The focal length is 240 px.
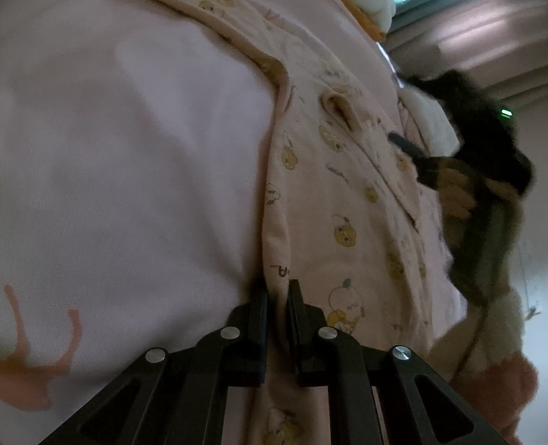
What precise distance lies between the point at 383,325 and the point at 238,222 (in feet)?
0.541

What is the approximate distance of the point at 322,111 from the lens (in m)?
0.234

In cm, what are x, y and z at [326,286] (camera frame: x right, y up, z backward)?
(3.4, -4.2, -15.2)

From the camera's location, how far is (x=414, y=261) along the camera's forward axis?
287 millimetres

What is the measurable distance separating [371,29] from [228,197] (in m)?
0.661

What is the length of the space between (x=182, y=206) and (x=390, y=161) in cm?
33.1

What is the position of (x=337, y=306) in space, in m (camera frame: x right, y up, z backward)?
(0.043, -0.057, -0.153)

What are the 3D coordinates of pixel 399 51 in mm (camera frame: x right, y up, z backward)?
(686, 923, -941)

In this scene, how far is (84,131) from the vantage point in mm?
72

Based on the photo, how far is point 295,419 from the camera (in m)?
0.100

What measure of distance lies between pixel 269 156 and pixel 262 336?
0.360ft

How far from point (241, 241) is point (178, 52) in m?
0.125

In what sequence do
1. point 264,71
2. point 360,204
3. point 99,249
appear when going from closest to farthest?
point 99,249 < point 264,71 < point 360,204

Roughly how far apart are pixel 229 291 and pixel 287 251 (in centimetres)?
4.1

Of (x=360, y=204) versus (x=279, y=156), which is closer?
(x=279, y=156)

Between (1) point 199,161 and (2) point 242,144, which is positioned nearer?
(1) point 199,161

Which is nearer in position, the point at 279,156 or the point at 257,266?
the point at 257,266

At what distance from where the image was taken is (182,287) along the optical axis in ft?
0.297

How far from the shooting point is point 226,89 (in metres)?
0.139

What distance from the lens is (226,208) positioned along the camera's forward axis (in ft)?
0.385

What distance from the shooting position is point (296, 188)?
0.162 m

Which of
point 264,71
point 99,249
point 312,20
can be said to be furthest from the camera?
point 312,20

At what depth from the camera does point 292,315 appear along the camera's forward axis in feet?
0.301
